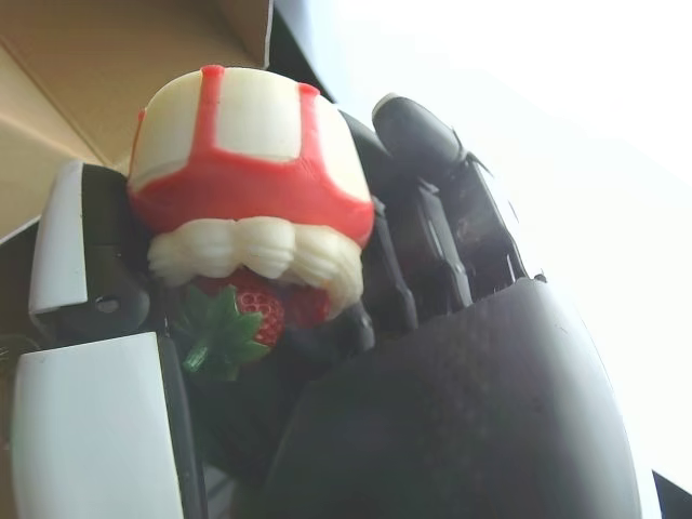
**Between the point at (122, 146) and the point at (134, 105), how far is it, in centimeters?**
3.1 centimetres

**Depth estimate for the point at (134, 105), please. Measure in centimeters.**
24.7 centimetres

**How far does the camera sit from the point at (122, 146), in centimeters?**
24.4 centimetres

